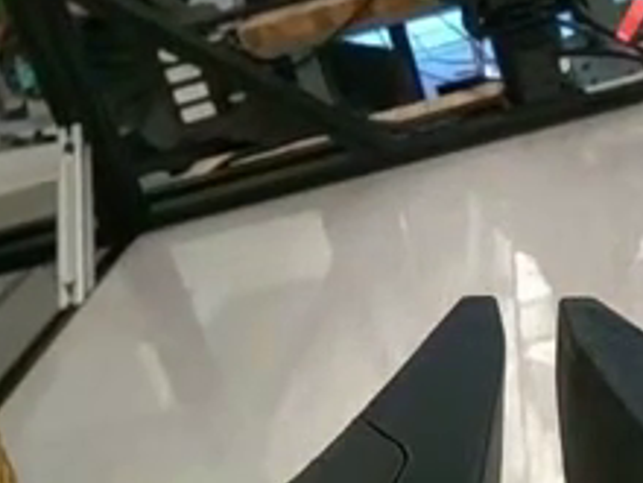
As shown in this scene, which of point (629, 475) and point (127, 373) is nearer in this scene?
point (629, 475)

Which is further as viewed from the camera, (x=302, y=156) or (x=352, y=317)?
(x=302, y=156)

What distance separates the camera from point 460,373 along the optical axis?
84 mm

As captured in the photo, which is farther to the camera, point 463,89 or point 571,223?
point 463,89

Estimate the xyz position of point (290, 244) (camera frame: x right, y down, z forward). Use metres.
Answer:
(-0.020, 0.001, 0.714)

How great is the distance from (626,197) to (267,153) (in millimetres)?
396

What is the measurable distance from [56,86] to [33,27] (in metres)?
0.049

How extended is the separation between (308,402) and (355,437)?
1.402 feet

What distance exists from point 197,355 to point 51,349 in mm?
142

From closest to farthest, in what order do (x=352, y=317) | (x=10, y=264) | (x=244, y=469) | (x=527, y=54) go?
(x=244, y=469), (x=352, y=317), (x=527, y=54), (x=10, y=264)

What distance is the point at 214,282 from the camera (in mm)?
696

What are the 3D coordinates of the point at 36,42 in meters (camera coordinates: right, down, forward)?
(-0.219, -0.156, 0.773)

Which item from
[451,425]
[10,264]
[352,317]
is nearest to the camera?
[451,425]

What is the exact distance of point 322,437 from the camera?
1.504 feet

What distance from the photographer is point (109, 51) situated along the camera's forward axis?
0.808m

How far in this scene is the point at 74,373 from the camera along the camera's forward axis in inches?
24.90

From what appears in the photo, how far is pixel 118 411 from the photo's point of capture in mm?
562

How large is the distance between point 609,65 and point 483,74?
4.57 inches

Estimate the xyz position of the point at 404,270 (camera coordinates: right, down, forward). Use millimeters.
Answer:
(53, 18, 601)

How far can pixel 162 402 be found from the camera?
1.816 feet

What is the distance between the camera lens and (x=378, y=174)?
80.1 centimetres

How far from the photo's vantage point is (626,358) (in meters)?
0.085

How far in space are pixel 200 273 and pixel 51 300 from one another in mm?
137
